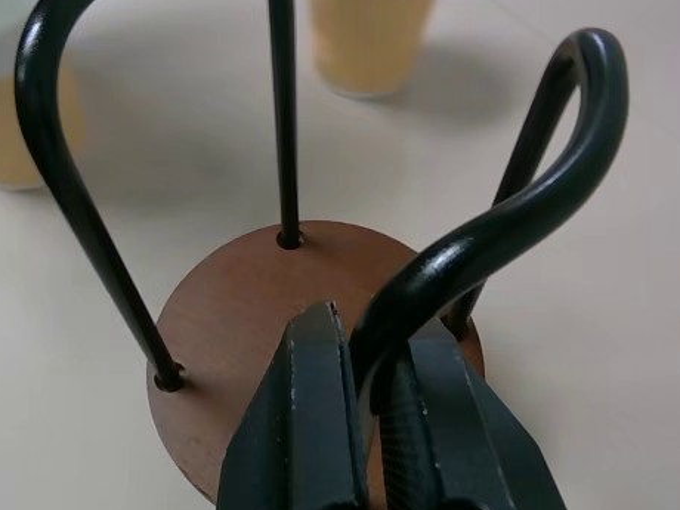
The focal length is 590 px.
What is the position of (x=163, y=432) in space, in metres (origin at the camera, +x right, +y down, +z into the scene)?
(-0.048, 0.048, 0.155)

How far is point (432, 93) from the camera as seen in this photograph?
0.326 meters

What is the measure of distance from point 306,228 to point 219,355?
0.053 m

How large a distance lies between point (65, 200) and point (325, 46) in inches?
9.04

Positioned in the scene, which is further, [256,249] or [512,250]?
[256,249]

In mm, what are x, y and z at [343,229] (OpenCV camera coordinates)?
(1, -8, 196)

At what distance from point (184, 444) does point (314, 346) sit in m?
0.097

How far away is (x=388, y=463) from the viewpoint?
78 millimetres

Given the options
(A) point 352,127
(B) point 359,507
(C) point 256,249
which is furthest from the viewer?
(A) point 352,127

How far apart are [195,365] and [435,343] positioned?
106 mm

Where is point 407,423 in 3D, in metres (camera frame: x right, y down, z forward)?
(0.008, 0.020, 0.070)

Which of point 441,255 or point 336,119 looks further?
point 336,119

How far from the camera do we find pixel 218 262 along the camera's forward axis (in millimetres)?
186

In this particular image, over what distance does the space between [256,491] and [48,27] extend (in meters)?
0.068

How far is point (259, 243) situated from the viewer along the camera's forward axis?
0.191 m

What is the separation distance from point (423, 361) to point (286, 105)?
0.321 ft

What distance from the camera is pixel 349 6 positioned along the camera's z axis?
270mm

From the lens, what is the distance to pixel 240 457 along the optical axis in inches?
2.55

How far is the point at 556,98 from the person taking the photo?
100 millimetres

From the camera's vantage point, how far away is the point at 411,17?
28.0 centimetres

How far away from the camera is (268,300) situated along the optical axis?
18.0cm

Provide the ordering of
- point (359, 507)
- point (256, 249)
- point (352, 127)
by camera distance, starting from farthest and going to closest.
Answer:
point (352, 127), point (256, 249), point (359, 507)

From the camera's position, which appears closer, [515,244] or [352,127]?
[515,244]
